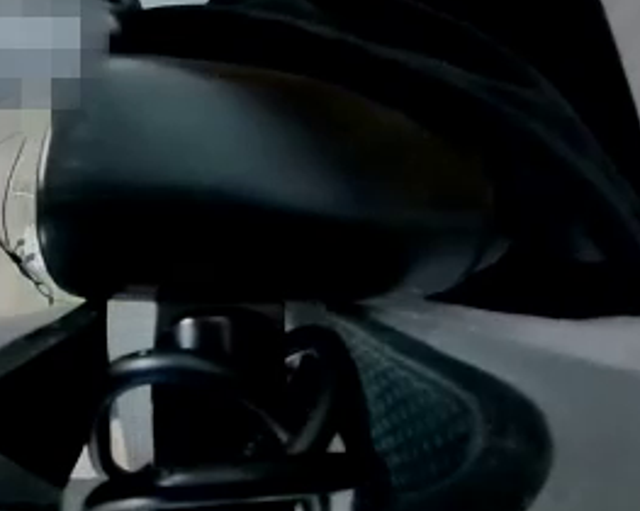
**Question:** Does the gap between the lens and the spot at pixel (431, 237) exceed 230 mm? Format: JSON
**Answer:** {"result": false}

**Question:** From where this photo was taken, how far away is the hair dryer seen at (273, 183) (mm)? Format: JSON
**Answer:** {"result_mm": 87}

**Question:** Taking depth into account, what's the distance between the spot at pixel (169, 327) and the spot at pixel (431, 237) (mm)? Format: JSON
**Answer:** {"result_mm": 82}

